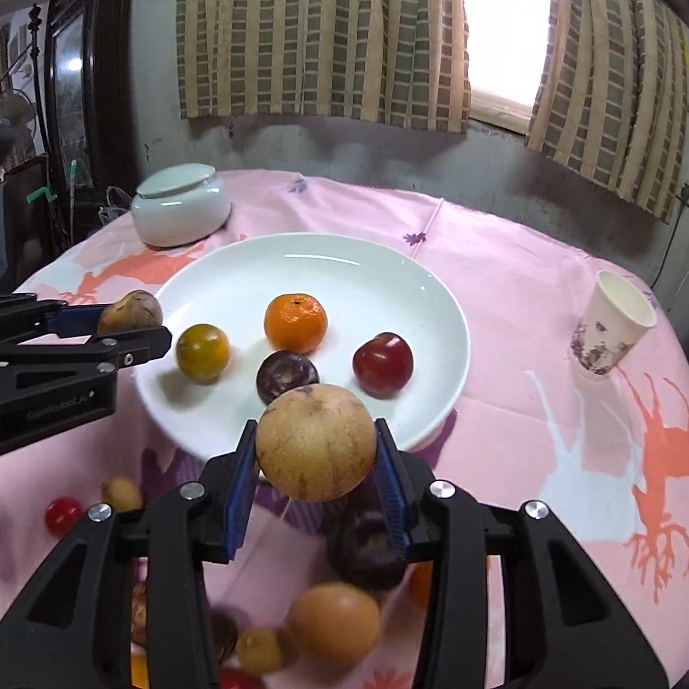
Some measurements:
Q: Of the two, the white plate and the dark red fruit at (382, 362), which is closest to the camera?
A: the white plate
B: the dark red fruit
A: B
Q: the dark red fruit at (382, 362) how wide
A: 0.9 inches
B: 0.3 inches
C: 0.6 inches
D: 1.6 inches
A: D
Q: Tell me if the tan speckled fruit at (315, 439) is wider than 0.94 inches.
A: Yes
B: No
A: A
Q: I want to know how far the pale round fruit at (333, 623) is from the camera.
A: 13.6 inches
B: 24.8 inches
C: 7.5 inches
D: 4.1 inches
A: D
